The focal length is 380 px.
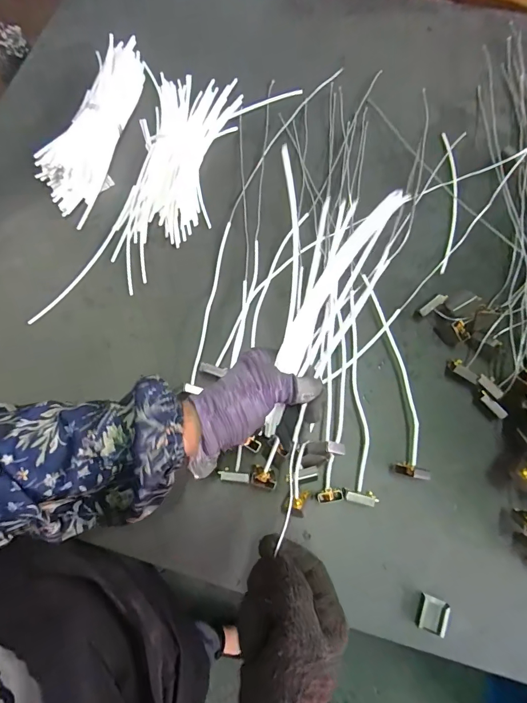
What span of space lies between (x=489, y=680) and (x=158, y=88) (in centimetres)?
139.9

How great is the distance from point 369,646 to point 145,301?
101.1cm

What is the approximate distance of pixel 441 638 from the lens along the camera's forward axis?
393mm

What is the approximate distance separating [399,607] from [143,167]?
25.97 inches

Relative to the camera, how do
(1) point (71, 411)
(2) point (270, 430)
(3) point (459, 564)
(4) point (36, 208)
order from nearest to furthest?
(1) point (71, 411) → (2) point (270, 430) → (3) point (459, 564) → (4) point (36, 208)

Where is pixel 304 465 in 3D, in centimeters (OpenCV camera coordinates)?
(4.7, 13.0, 43.7)

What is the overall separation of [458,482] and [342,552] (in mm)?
155

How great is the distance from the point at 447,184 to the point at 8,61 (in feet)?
2.76

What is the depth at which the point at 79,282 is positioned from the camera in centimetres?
53.9

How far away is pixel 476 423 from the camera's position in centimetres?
46.6

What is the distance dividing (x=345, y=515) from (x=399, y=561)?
72 mm

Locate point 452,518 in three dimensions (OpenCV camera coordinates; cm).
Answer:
(21.3, 18.9, 43.3)

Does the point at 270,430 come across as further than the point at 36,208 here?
No

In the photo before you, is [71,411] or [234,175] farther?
[234,175]

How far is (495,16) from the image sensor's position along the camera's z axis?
656mm

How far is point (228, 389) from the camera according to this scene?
33.4cm

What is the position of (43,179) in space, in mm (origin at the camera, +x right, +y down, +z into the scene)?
(-331, -259, 578)

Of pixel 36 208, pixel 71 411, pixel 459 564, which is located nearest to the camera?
pixel 71 411

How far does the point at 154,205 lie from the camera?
548 millimetres

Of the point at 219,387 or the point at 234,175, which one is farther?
the point at 234,175

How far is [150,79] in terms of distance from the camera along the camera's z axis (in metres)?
0.63

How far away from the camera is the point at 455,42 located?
25.04 inches

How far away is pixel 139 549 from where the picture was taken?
0.43 metres
